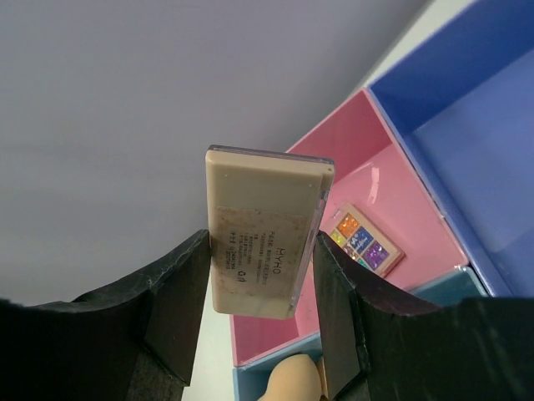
my fingertips and the small palette at (x=360, y=243), less than 300 millimeters apart? Yes or no? It may not be in the frame, in which case answer "n/a".
yes
Point to a beige compact, then give the depth in millimeters. It may not be in the frame, in which case answer "n/a".
(x=265, y=224), 130 millimeters
